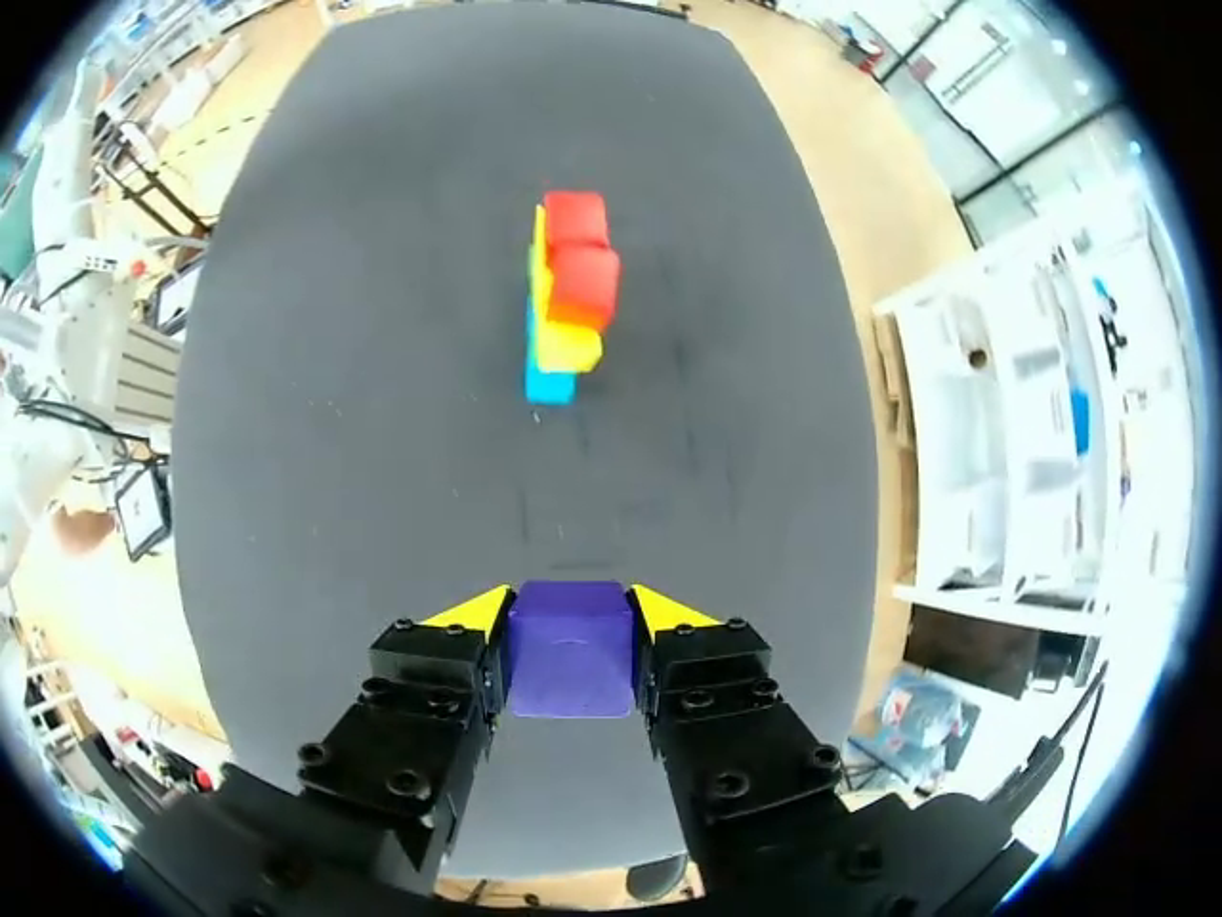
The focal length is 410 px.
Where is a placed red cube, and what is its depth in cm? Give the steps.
Location: (583, 272)
Edge pixels: (553, 284), (616, 291)
Apparent size = √((616 − 553)² + (291 − 284)²) = 63 px
Actual size ≈ 2.8 cm
Depth = focal length × actual size / apparent size = 410 × 2.8 / 63 = 18.2 cm
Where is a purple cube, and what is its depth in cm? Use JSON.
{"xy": [569, 629], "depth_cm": 9.5}
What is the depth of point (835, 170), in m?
1.33
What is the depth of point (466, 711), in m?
0.06
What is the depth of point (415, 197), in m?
0.28
